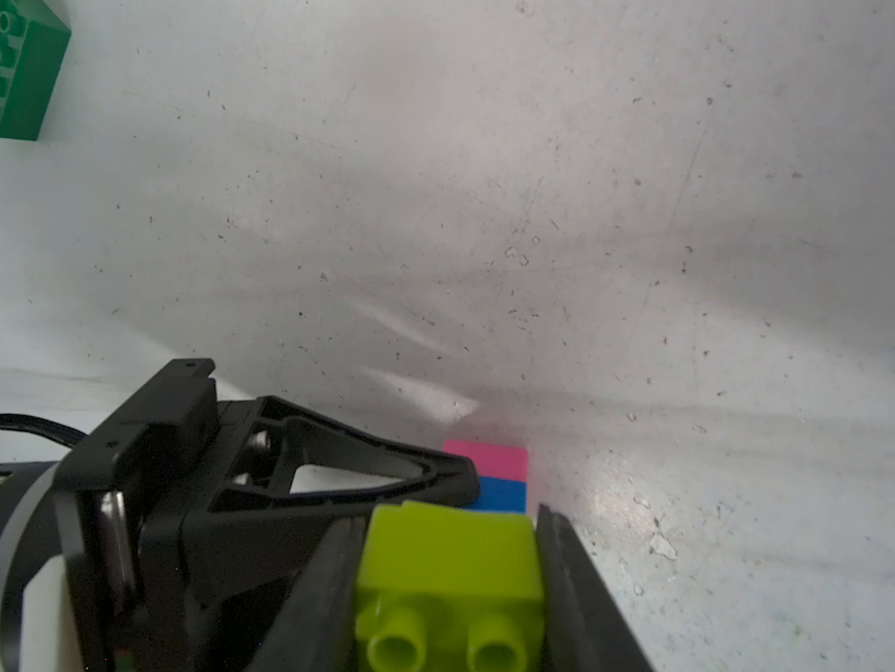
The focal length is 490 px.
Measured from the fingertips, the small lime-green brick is 2.2 cm away.
